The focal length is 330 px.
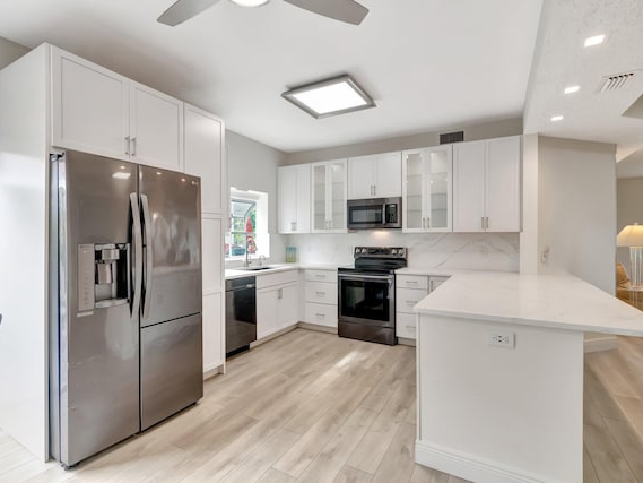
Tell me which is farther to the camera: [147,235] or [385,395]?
[385,395]

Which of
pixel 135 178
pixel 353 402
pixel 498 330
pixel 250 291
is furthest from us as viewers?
pixel 250 291

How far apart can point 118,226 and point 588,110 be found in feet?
11.8

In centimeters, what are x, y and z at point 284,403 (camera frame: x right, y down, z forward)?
(-29, 124, 251)

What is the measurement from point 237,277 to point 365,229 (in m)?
1.73

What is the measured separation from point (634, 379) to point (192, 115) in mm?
4423

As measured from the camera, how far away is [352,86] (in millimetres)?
2679

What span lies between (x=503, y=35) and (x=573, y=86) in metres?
0.63

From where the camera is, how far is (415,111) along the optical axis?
3435 mm

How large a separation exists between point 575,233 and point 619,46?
7.92ft

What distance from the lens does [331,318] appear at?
4.28 meters

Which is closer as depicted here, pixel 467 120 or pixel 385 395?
pixel 385 395

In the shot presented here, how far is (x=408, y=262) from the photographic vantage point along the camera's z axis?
4.35 metres

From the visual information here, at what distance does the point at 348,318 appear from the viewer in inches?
162

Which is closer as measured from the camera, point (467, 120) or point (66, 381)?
point (66, 381)

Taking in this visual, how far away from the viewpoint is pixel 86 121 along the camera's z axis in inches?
78.1

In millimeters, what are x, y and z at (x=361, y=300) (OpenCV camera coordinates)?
(486, 723, 4046)

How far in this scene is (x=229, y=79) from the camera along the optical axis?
2.70 m

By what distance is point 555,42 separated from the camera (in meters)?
1.73

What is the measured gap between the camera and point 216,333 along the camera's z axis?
2948 millimetres

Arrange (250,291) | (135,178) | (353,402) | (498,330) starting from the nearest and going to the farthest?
(498,330)
(135,178)
(353,402)
(250,291)

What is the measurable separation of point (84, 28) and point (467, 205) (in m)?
3.67

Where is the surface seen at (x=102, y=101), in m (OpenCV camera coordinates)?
(-1.38, -0.88, 2.06)
